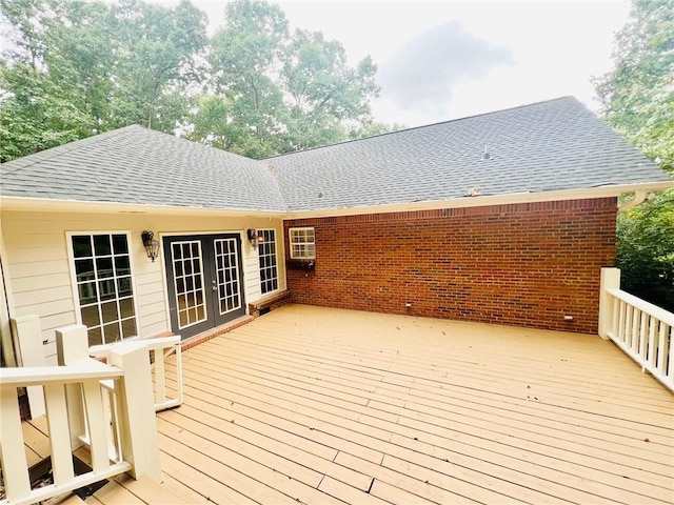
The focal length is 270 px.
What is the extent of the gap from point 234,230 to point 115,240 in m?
2.28

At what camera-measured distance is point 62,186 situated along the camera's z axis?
3.32 metres

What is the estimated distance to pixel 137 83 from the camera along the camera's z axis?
15258 mm

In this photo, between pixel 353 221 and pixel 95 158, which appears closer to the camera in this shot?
pixel 95 158

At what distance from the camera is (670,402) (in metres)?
2.86

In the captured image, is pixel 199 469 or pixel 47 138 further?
pixel 47 138

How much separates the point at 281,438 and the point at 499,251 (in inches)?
193

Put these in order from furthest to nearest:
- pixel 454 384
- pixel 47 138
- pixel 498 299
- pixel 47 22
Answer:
pixel 47 22 → pixel 47 138 → pixel 498 299 → pixel 454 384

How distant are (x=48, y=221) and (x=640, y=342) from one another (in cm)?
762

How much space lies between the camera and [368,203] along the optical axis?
5930 millimetres

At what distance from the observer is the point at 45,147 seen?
36.0 ft

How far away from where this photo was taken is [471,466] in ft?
7.20

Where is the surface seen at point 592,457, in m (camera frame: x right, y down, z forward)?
(2.08, 1.67, 2.23)

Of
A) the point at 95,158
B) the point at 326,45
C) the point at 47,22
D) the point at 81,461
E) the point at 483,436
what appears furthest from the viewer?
the point at 326,45

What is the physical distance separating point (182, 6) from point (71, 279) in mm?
21383

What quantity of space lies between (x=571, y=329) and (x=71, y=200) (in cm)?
768

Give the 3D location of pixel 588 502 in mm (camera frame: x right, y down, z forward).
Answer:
(1712, 1705, 1870)

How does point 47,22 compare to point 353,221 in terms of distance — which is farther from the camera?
point 47,22

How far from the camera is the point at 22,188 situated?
9.67 ft

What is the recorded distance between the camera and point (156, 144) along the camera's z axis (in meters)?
5.86

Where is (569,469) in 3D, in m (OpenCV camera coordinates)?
(1.80, 1.69, 2.13)

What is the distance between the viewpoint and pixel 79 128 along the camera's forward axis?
468 inches

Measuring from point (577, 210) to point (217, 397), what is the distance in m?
6.23
